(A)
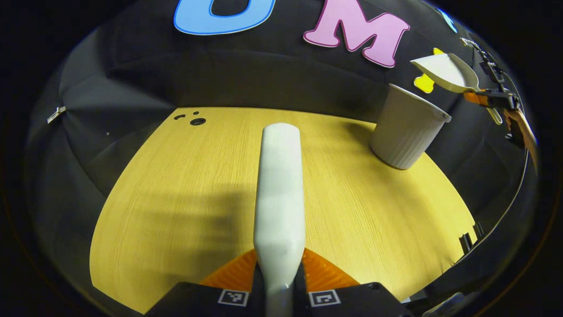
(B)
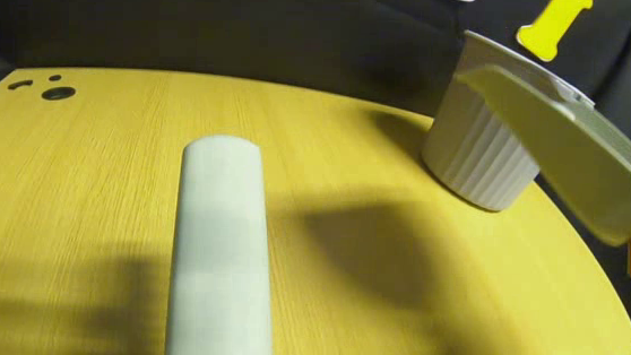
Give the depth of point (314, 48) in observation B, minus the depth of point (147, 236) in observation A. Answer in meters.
0.434
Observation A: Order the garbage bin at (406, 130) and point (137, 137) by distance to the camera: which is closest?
garbage bin at (406, 130)
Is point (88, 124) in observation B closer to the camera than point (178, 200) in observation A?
No
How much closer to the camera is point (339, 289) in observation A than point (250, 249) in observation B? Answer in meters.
0.059
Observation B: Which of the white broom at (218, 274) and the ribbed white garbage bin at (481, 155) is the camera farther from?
ribbed white garbage bin
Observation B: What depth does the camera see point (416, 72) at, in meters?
0.708
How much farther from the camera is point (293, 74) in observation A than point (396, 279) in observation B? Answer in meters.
0.204
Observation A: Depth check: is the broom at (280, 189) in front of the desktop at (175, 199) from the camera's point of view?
Yes
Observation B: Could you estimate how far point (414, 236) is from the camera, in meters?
0.404
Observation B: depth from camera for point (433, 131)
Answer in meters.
0.571
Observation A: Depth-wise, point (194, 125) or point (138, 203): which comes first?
point (138, 203)
